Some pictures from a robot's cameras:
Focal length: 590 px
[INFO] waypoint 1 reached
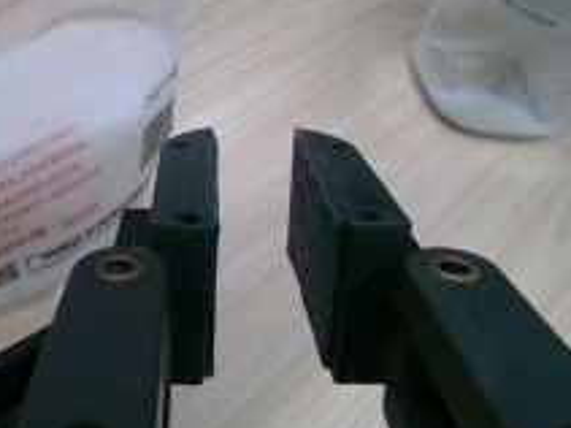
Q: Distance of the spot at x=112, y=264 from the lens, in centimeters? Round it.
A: 8
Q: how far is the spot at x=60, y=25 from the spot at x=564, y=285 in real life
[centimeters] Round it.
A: 21
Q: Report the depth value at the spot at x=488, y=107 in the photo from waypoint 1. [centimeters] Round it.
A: 27
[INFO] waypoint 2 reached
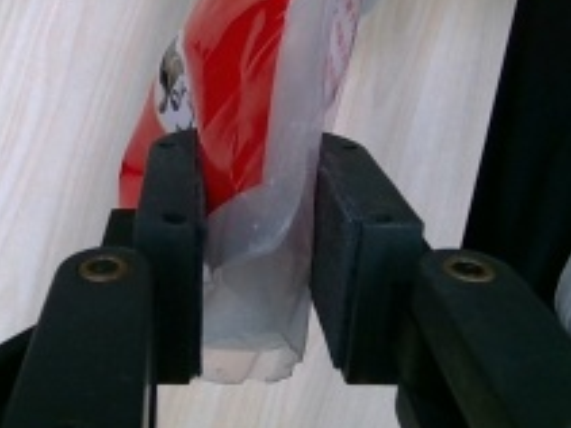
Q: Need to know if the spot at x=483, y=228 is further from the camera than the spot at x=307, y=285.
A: yep
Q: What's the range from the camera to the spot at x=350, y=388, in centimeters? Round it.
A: 33
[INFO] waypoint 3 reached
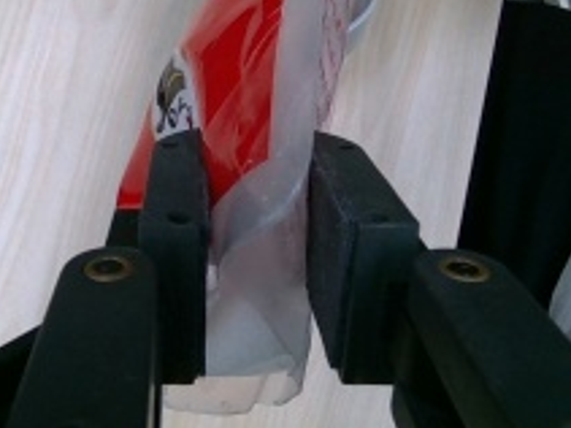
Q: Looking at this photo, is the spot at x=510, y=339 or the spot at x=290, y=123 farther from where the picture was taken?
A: spot at x=290, y=123
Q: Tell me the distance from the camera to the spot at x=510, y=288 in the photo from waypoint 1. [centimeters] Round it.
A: 8
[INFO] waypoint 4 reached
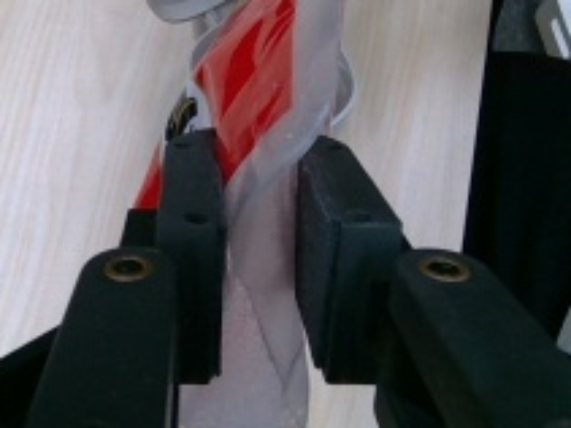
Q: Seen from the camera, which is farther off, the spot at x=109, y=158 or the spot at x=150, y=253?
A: spot at x=109, y=158
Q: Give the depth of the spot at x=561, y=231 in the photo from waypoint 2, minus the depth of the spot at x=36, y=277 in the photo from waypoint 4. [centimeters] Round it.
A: 7
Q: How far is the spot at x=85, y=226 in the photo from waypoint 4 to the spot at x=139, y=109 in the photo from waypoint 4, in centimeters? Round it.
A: 9
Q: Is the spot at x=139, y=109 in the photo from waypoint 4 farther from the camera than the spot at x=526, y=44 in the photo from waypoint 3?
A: nope
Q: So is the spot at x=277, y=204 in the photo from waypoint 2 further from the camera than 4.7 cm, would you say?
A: yep
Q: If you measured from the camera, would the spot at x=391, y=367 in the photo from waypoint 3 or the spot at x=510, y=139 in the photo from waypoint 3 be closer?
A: spot at x=391, y=367 in the photo from waypoint 3
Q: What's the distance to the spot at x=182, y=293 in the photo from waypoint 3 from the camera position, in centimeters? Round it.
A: 9
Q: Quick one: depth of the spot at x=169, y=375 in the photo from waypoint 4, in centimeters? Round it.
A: 6
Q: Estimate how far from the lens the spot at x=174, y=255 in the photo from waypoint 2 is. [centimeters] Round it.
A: 8
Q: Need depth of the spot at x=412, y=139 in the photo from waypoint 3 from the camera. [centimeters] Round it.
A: 37
